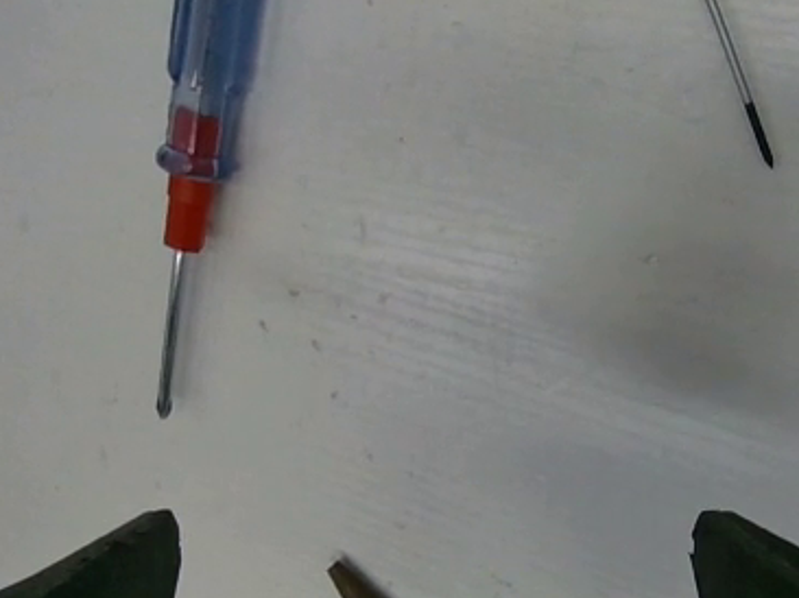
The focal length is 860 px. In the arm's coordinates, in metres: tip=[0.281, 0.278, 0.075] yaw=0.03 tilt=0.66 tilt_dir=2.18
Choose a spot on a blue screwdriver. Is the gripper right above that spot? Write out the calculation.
Blue screwdriver: pixel (219, 5)
Where the gripper would land: (564, 399)
Offset right in the image ≈ -0.086 m
Offset up in the image ≈ 0.098 m
Image right, in the arm's axes = (cos(yaw), sin(yaw)) = (cos(0.03), sin(0.03)) = (1.000, 0.030)
Image up, in the arm's axes = (-sin(yaw), cos(yaw)) = (-0.030, 1.000)
Move = offset right × image right + offset up × image up = -0.086 × (1.000, 0.030) + 0.098 × (-0.030, 1.000) = (-0.089, 0.095) m
Goal = tip + move = (0.281, 0.278) + (-0.089, 0.095) = (0.192, 0.373) m
Distance to move = √((-0.089)² + 0.095²) = 0.130 m
Lined up (within 0.02 m)? 0.130 ≥ 0.02, so no
